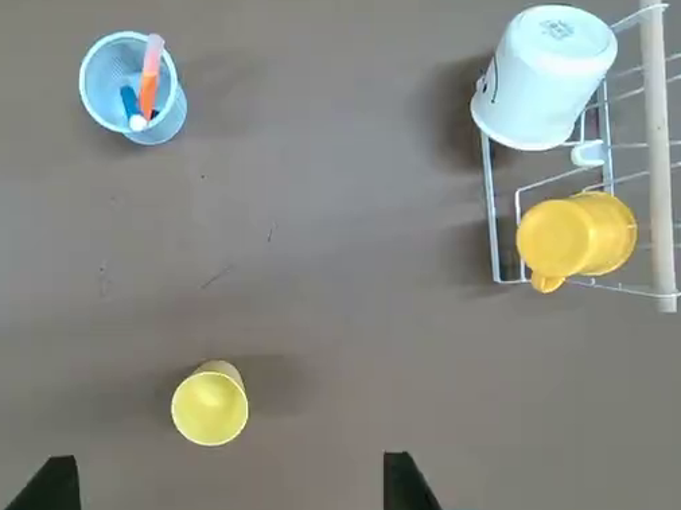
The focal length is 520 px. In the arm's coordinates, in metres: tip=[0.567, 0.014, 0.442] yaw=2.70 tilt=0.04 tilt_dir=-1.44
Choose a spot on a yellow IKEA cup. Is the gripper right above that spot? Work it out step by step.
Yellow IKEA cup: pixel (583, 232)
Where the gripper would land: (265, 289)
Gap right in the picture: about 0.259 m
Gap up in the picture: about 0.062 m
Picture right, in the arm's axes = (cos(yaw), sin(yaw)) = (cos(2.70), sin(2.70)) = (-0.904, 0.427)
Picture up, in the arm's axes = (-sin(yaw), cos(yaw)) = (-0.427, -0.904)
Move = gap right * picture right + gap up * picture up = 0.259 * (-0.904, 0.427) + 0.062 * (-0.427, -0.904) = (-0.261, 0.055) m
Target = tip + move = (0.567, 0.014) + (-0.261, 0.055) = (0.306, 0.069) m
Distance to move = sqrt((-0.261)^2 + 0.055^2) = 0.267 m
Lined up (within 0.02 m)? 0.267 >= 0.02, so no
